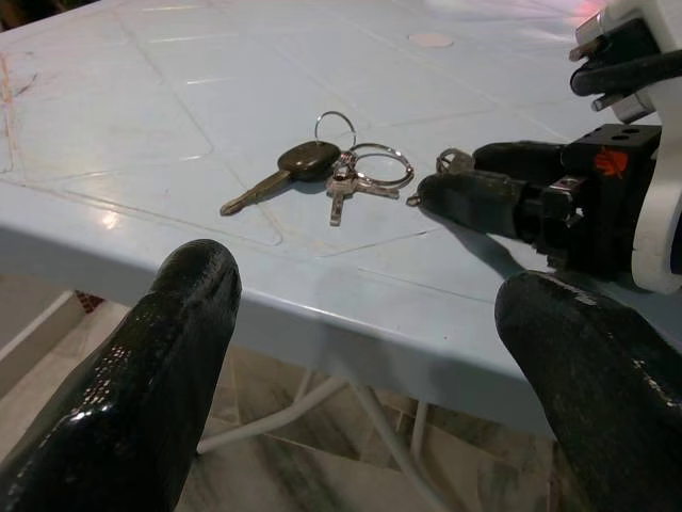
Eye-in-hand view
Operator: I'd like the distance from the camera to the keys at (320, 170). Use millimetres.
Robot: 246 millimetres
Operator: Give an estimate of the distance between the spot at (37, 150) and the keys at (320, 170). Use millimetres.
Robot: 178 millimetres
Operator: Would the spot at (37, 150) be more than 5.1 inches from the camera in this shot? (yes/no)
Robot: Yes
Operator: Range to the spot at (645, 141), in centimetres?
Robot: 15.7 centimetres
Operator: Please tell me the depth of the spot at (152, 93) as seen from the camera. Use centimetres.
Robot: 32.9 centimetres
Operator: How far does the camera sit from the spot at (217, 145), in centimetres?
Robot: 27.7 centimetres
